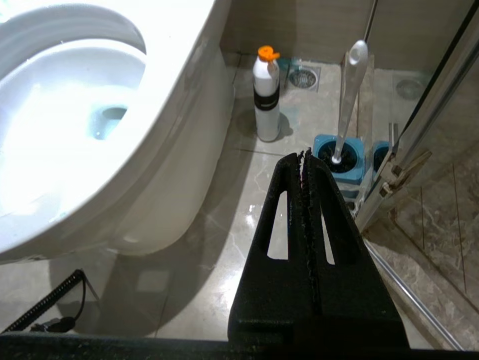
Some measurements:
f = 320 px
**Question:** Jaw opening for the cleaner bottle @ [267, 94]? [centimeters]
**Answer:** 5.9 centimetres.

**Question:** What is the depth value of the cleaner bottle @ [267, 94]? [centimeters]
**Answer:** 71.2 centimetres.

